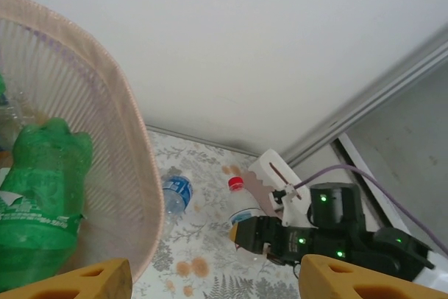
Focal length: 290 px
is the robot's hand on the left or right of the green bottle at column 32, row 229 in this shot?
right

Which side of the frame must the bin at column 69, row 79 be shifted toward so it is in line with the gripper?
right

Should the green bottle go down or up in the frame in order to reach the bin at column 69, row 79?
up

